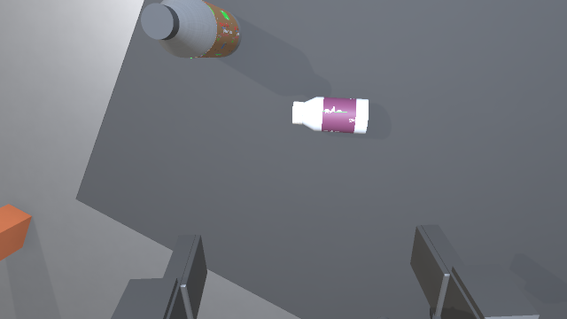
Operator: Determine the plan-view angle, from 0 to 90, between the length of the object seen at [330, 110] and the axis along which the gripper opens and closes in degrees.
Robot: 4°
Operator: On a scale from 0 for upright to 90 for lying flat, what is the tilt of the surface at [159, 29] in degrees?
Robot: 90°
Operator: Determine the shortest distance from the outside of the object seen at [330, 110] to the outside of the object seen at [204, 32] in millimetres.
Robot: 105 mm
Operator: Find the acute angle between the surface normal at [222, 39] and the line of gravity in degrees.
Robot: 90°
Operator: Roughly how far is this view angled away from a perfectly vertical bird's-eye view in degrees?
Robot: 18°
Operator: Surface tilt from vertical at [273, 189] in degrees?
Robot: 90°
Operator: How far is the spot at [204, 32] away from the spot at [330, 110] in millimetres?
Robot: 180 mm
